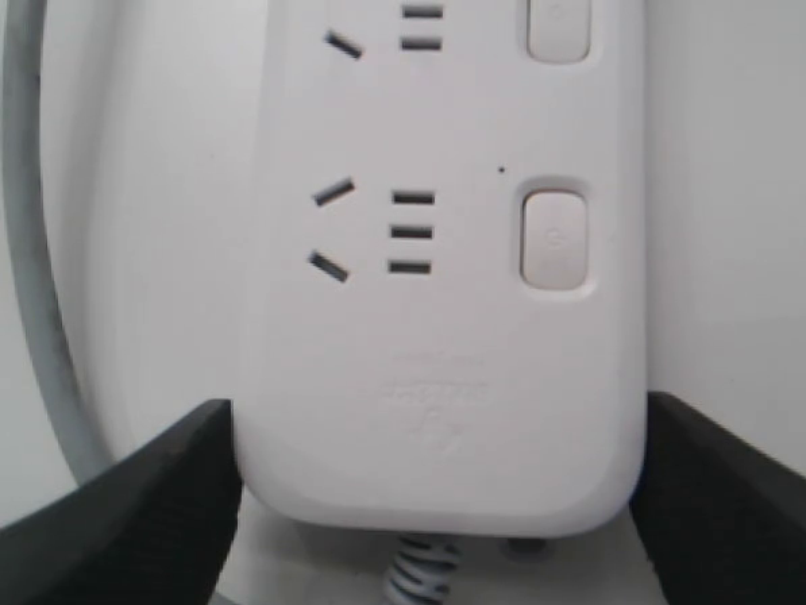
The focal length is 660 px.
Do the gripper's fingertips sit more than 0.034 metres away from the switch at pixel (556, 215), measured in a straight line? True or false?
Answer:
true
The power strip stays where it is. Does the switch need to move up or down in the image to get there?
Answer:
down
